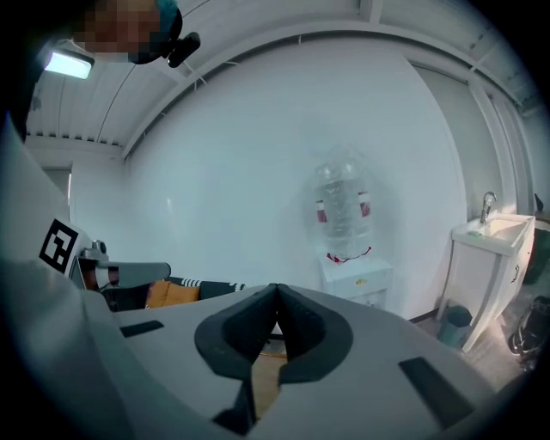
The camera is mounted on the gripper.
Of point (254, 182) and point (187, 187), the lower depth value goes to point (254, 182).
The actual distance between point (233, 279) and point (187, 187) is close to 90.0 centimetres.
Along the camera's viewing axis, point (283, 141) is 75.1 centimetres out.
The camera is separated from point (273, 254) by 85.2 centimetres.
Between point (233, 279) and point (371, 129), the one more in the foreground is point (371, 129).
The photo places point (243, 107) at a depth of 80.0 centimetres.
